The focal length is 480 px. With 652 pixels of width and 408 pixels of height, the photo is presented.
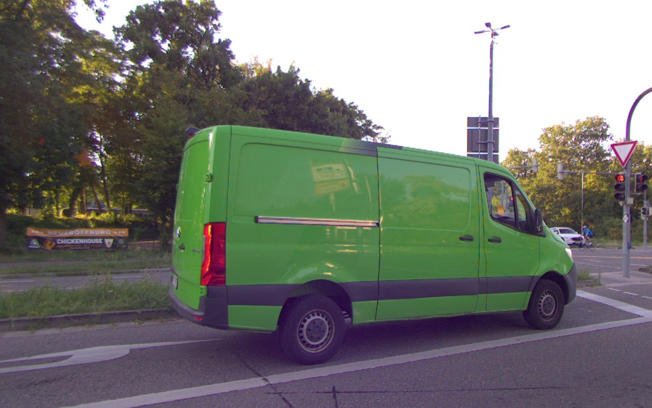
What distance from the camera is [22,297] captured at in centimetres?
714

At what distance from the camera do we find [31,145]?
2285 cm

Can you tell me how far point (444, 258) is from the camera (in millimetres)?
5721

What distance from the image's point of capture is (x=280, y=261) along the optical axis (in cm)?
477

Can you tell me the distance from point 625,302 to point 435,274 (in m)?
5.25

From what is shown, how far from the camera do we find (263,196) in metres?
4.77

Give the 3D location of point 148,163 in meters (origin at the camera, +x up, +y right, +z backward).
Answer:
(2.09, -9.47, -26.57)

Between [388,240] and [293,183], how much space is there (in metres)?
1.27

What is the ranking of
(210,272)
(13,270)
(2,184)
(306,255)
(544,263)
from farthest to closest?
(2,184) > (13,270) > (544,263) > (306,255) > (210,272)

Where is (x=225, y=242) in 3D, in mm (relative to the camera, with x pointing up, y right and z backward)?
(-344, -936, -4560)

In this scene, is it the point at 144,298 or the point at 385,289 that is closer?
the point at 385,289

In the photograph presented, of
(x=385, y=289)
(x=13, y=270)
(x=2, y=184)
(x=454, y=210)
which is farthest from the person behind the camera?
(x=2, y=184)

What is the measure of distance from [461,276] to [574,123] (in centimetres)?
8039

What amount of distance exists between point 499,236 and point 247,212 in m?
3.40

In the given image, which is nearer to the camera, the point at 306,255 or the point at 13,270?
the point at 306,255

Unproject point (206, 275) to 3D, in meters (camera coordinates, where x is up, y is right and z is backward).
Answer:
(-0.64, -1.10, -4.54)

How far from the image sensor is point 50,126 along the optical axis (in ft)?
69.6

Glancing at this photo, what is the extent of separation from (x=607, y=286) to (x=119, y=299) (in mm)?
10168

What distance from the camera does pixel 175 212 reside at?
208 inches

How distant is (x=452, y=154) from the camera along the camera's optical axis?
5946 millimetres

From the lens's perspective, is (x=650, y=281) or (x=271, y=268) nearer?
(x=271, y=268)

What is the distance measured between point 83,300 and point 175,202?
122 inches

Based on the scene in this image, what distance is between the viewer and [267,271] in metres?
4.71
